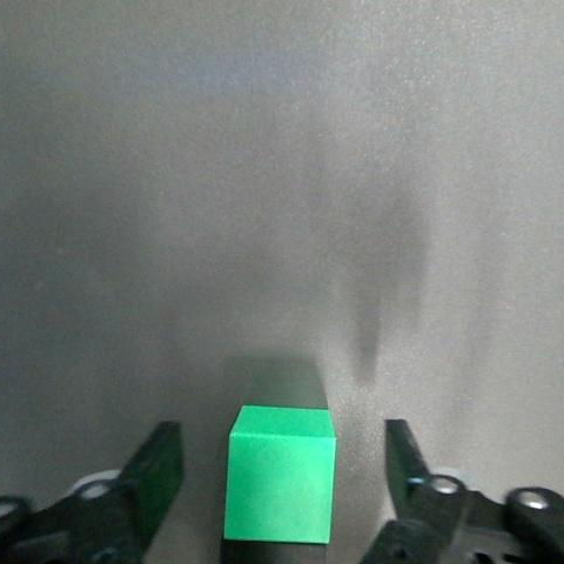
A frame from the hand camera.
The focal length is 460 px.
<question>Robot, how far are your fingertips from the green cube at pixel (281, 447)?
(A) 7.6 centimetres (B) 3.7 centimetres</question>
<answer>(B) 3.7 centimetres</answer>
